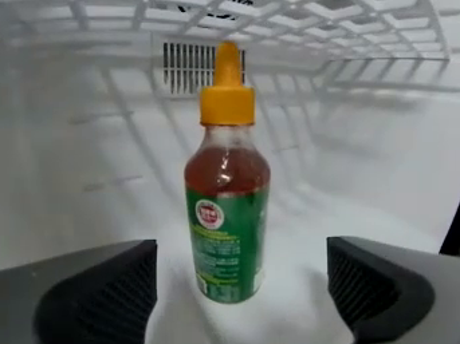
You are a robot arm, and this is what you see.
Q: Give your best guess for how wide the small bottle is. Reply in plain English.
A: That'd be about 4.7 cm.
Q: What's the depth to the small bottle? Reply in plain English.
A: Maybe 9.9 cm.
